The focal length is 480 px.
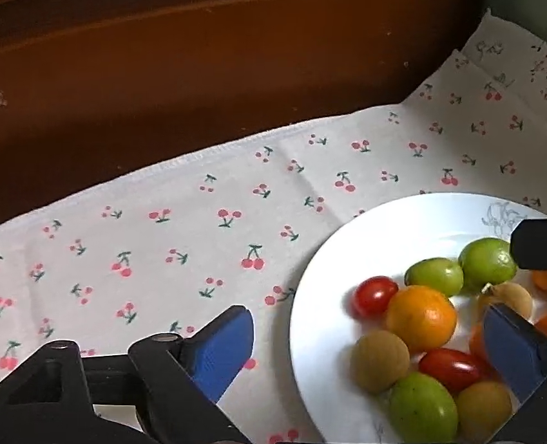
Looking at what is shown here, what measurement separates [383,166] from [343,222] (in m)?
0.063

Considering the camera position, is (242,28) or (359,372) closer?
(359,372)

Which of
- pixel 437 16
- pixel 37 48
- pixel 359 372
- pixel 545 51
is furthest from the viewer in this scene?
pixel 437 16

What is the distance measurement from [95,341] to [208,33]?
205 millimetres

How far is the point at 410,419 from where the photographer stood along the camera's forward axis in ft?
0.602

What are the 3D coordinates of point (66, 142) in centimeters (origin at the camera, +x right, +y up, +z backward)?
(-15.4, 5.5, -32.7)

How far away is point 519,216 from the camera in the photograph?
277 millimetres

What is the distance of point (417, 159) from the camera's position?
0.338 meters

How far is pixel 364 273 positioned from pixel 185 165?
14.8 cm

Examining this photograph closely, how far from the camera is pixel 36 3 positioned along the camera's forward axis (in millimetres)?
250

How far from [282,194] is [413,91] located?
0.487ft

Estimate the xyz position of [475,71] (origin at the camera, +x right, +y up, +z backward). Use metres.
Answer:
(0.156, 0.120, -0.342)

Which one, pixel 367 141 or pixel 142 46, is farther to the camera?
pixel 367 141

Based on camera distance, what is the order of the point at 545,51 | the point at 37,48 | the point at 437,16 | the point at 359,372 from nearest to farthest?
the point at 359,372 < the point at 37,48 < the point at 545,51 < the point at 437,16

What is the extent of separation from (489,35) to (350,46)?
11.5 centimetres

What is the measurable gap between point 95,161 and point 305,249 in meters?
0.179

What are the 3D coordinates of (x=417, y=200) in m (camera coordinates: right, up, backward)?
(0.088, 0.013, -0.287)

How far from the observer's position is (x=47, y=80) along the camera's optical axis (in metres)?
0.290

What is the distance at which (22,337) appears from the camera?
0.780 ft

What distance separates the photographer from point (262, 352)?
23.5cm

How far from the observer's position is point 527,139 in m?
0.308

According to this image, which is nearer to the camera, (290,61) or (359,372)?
(359,372)

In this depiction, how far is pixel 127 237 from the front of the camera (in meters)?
0.286
